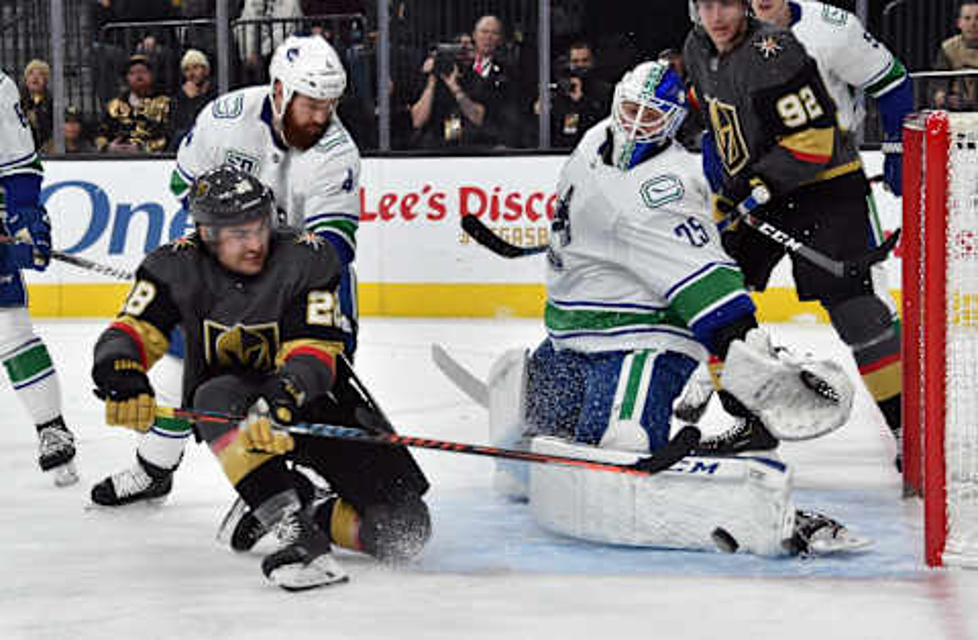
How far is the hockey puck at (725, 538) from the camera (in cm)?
552.0
